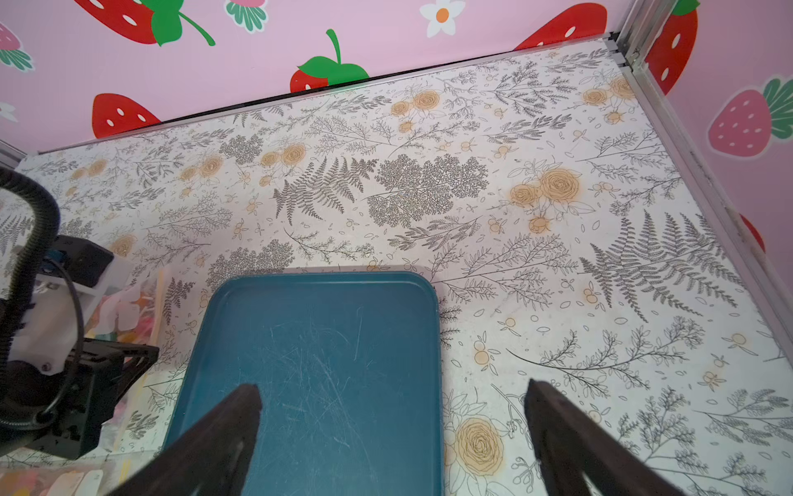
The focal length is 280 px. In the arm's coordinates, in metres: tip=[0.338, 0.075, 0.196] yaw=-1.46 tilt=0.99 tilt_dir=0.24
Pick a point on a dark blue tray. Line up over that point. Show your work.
Dark blue tray: pixel (331, 339)
Where the gripper would land: (431, 407)
Offset right in the image ≈ -0.099 m
Offset up in the image ≈ 0.056 m
Image right, in the arm's axes = (cos(yaw), sin(yaw)) = (cos(-1.46), sin(-1.46)) = (0.111, -0.994)
Image up, in the arm's axes = (-sin(yaw), cos(yaw)) = (0.994, 0.111)
Move = offset right · image right + offset up · image up = -0.099 · (0.111, -0.994) + 0.056 · (0.994, 0.111) = (0.045, 0.105) m
New position = tip + move = (0.338, 0.075) + (0.045, 0.105) = (0.383, 0.180) m
Length of the move = √(0.045² + 0.105²) = 0.114 m
Lined up already (within 0.02 m)? 0.114 ≥ 0.02, so no
